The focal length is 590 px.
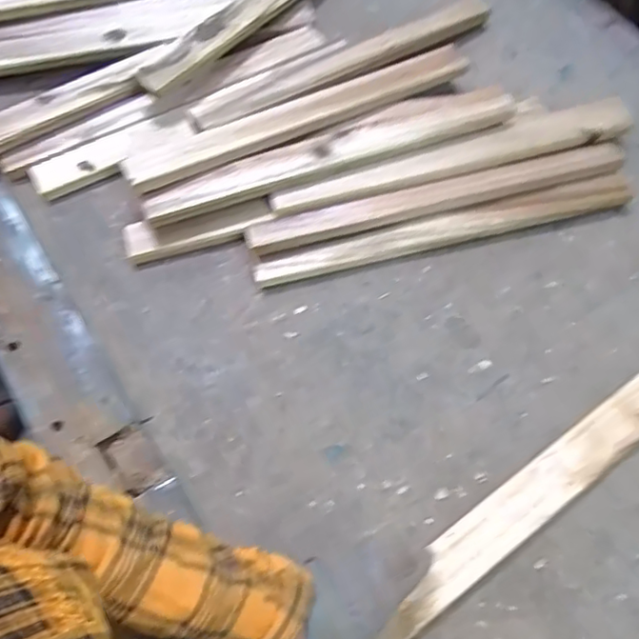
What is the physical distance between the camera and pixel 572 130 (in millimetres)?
719

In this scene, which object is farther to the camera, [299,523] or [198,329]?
[198,329]

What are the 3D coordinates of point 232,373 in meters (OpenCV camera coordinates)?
(-0.092, 0.059, 0.630)

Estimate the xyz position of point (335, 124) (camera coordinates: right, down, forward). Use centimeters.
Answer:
(2.0, -23.5, 72.7)

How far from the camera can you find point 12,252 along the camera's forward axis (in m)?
0.705

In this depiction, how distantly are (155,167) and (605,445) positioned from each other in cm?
56.7

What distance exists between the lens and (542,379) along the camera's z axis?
621 millimetres

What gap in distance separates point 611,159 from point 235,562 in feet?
2.067

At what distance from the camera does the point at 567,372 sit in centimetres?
62.3

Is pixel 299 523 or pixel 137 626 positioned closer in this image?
pixel 137 626

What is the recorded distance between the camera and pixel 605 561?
1.768 ft

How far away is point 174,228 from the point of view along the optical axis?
27.05 inches

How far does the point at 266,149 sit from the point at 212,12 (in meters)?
0.250

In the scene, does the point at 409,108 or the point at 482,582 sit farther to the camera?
the point at 409,108

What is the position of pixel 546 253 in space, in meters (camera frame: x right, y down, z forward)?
(0.267, -0.077, 0.685)

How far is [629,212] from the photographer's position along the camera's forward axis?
717 mm

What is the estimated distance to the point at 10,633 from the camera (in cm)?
20.2

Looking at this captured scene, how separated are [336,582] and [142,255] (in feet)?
1.411

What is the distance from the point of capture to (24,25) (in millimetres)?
850

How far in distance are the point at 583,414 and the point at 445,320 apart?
0.176 meters

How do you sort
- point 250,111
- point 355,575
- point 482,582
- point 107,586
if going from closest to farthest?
point 107,586, point 355,575, point 482,582, point 250,111

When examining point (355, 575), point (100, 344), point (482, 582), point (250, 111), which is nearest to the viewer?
point (355, 575)

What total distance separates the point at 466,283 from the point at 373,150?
0.193m
